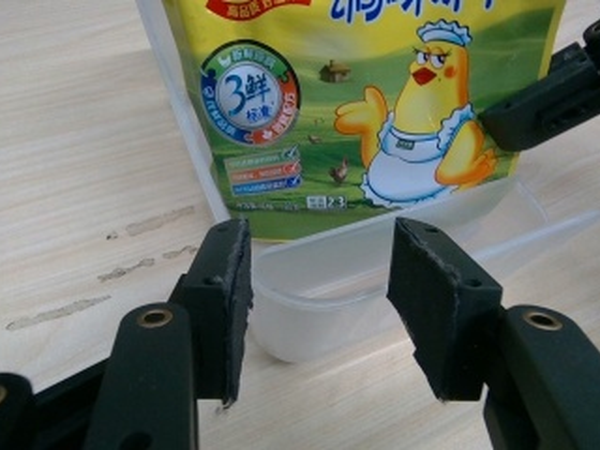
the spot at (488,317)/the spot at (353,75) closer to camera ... the spot at (488,317)
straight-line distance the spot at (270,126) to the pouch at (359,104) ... 3.8 cm
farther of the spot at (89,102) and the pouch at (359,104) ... the spot at (89,102)
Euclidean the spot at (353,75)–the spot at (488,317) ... 11.5 cm
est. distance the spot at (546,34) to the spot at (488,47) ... 2.1 cm
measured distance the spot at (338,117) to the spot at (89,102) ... 20.5 cm
